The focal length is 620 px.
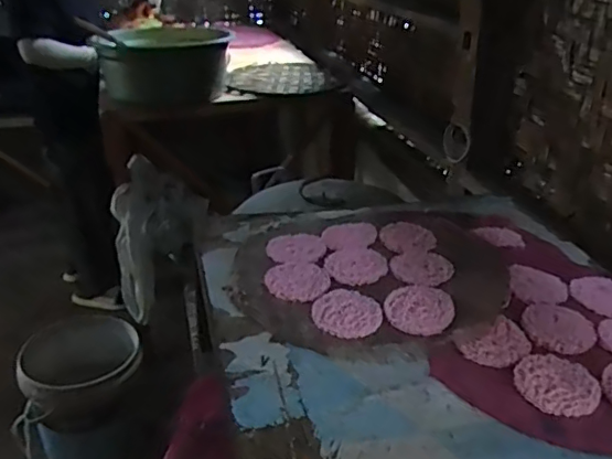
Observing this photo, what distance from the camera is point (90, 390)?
1.590m

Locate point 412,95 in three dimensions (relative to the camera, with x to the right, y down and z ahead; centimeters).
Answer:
(31.0, -38.8, 178.4)

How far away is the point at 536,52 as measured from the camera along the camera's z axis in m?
1.219

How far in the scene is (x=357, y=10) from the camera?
6.819ft

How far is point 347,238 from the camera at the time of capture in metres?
0.869

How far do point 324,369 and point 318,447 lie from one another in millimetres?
107

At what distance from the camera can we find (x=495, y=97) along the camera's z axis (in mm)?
1300

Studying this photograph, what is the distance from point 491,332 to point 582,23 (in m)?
0.664

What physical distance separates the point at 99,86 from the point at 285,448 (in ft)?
5.018

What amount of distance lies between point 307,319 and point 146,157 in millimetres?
1311

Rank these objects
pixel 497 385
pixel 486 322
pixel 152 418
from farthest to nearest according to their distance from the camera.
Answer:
pixel 152 418 → pixel 486 322 → pixel 497 385

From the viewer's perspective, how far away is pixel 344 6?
219.4cm

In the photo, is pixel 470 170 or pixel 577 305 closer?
pixel 577 305

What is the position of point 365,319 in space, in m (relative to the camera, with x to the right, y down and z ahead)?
(0.069, 0.103, 0.709)

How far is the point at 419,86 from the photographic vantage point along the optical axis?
173.3cm

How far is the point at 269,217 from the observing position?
0.959 meters

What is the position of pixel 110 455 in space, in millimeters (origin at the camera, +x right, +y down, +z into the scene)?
(-521, 602, 1647)

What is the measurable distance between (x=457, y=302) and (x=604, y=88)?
55.4 cm

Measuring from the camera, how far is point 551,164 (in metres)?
1.231

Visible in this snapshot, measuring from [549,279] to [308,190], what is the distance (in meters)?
0.635

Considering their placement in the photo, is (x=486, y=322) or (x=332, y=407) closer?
(x=332, y=407)

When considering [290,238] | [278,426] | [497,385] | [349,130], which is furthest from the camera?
[349,130]

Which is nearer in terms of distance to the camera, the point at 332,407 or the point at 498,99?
the point at 332,407
